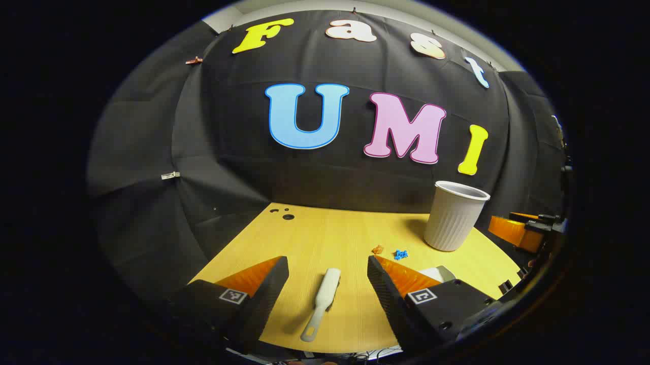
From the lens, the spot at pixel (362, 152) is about six hundred forty-four millimetres away.
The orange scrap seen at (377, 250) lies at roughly four hundred seventy-four millimetres from the camera.
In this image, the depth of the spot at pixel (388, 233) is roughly five hundred eighty-one millimetres.
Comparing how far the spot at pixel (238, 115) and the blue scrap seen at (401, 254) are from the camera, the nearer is the blue scrap seen at (401, 254).
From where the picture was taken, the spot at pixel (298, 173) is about seven hundred nine millimetres away.
